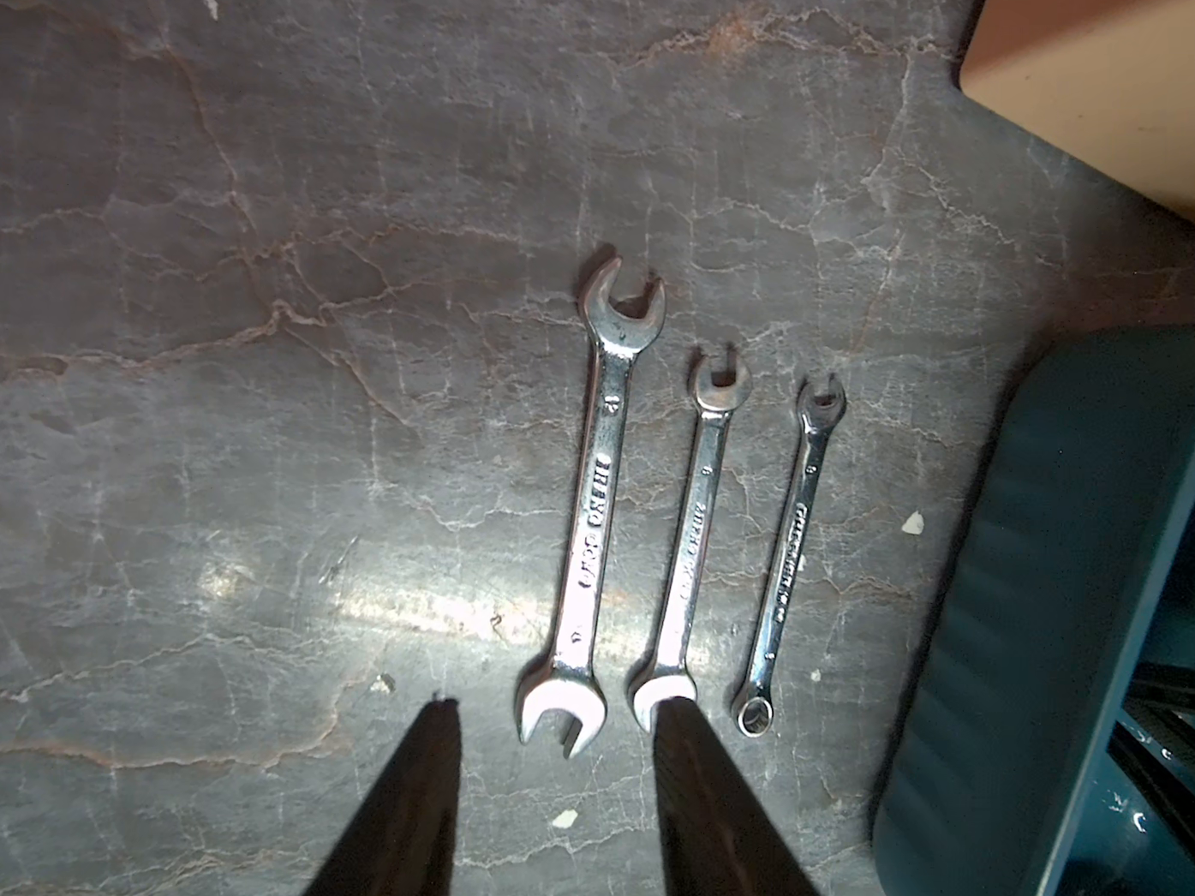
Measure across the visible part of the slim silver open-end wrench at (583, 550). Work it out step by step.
Real size: about 12.4 cm
Endpoints: (560, 710), (619, 312)
Size in the image = sqrt((619 - 560)^2 + (710 - 312)^2) = 402 px
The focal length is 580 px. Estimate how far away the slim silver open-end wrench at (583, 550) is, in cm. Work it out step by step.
Distance = focal length * real size / size in the image = 580 * 12.4 / 402 = 17.9 cm
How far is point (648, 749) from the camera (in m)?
0.203
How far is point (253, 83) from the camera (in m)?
0.151
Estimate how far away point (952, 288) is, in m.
0.201
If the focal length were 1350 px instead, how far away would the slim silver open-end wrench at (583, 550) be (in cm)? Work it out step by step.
Distance = focal length * real size / size in the image = 1350 * 12.4 / 402 = 41.6 cm
